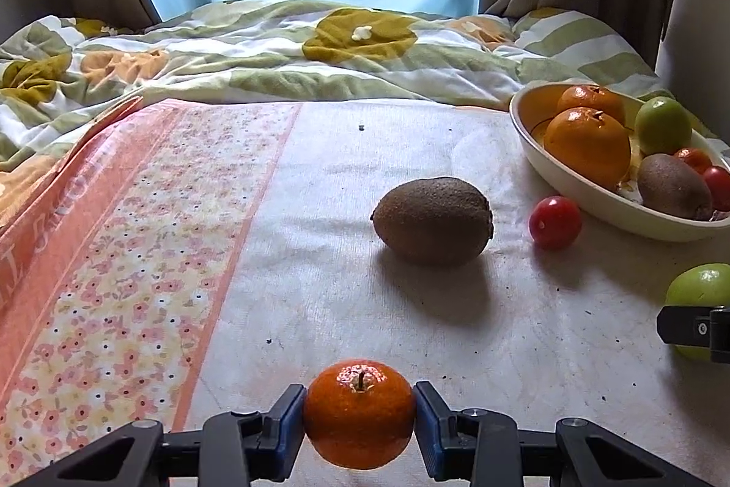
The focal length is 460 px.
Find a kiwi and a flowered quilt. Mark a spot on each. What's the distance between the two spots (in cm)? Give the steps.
Kiwi: pixel (430, 221), depth ≈ 22.4 cm
Flowered quilt: pixel (43, 85), depth ≈ 79.6 cm
Gap across the image ≈ 90.0 cm
Depth gap = 79.6 - 22.4 = 57.2 cm
Straight-line distance = √(gap across the image² + depth gap²) = √(90.0² + 57.2²) = 106.6 cm
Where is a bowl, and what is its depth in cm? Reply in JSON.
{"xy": [532, 105], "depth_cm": 33.5}
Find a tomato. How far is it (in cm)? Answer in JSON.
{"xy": [556, 218], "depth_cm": 23.9}
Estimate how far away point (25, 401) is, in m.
0.183
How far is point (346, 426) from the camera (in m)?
0.126
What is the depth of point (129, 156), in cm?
33.2
